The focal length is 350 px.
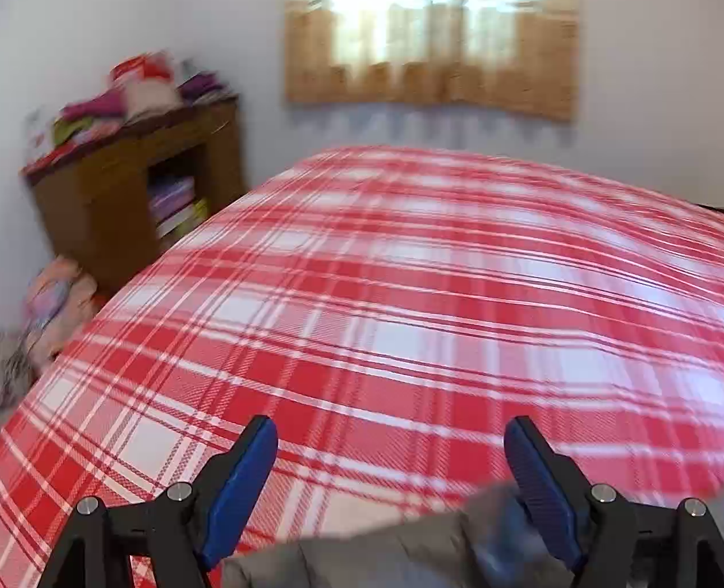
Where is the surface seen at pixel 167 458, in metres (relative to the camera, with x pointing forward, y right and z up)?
(0.198, -0.137, -0.109)

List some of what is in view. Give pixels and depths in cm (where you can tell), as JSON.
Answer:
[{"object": "curtained window", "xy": [432, 20]}, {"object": "plaid cover", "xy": [443, 302], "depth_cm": 33.3}, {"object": "jacket", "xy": [386, 577], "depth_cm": 13.3}]

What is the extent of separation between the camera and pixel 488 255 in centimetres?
40.5

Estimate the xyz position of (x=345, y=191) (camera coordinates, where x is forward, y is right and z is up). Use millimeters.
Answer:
(617, -31, 184)

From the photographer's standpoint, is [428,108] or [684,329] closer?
[684,329]

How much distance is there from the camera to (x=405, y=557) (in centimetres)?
14.3

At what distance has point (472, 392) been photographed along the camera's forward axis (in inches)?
9.50

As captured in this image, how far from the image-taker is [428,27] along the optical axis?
1.267m

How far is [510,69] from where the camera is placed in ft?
4.196

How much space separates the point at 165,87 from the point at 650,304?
1934 mm

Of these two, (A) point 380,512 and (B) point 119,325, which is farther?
(B) point 119,325

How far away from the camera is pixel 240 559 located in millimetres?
143

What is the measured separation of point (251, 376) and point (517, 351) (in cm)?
21.7

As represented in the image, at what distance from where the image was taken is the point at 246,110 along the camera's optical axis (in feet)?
5.751

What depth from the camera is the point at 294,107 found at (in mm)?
1700

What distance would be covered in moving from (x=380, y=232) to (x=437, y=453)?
319mm

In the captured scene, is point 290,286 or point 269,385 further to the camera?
point 290,286

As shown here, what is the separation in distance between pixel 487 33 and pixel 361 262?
1.520 metres
